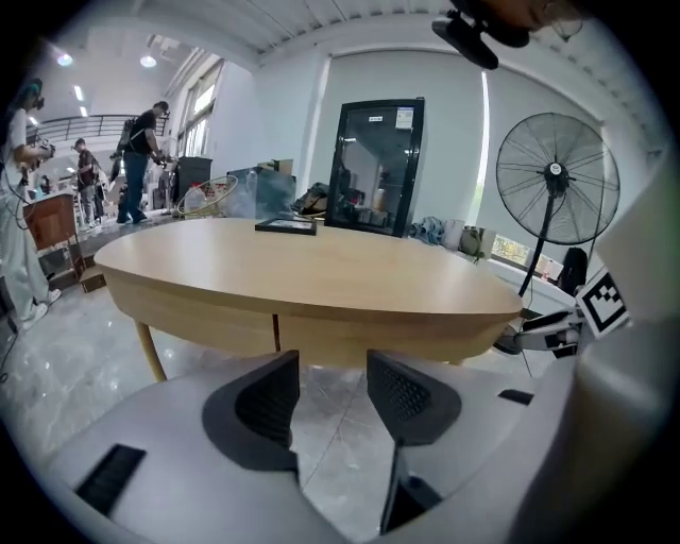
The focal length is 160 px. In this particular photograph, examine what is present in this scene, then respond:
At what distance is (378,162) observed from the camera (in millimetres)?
587

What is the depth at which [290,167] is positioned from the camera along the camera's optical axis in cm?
151.8

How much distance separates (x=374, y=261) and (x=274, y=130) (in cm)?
221.4

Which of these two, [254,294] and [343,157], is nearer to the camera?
[254,294]

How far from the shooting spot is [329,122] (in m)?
1.377

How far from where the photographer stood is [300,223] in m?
0.481

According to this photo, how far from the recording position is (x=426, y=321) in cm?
14.2

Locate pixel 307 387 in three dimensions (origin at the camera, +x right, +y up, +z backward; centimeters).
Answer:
(-9.8, -37.4, -44.8)

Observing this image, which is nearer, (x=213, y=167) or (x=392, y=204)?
(x=392, y=204)

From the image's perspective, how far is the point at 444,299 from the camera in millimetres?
171

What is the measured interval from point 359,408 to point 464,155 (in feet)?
6.405

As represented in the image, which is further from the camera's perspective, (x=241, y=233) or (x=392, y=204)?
(x=392, y=204)

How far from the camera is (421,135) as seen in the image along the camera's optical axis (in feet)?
1.553

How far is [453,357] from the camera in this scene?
205 millimetres

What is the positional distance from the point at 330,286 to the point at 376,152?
68.5cm

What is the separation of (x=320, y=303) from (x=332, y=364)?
11.1cm

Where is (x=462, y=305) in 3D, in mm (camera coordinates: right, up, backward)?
(149, -40, -161)
